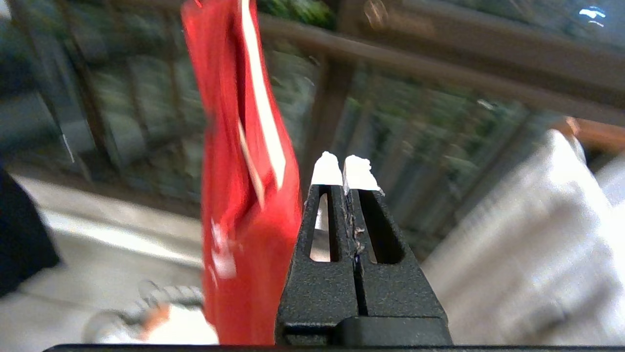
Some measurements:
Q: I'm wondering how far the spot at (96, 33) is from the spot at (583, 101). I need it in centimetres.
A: 116.4 cm.
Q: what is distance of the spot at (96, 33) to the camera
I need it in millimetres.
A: 770 mm.
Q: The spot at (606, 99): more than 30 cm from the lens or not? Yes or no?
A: Yes.
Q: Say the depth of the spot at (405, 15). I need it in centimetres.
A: 65.6 cm.
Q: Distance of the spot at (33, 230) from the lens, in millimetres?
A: 714 mm.
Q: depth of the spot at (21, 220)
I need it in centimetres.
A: 67.7 cm.
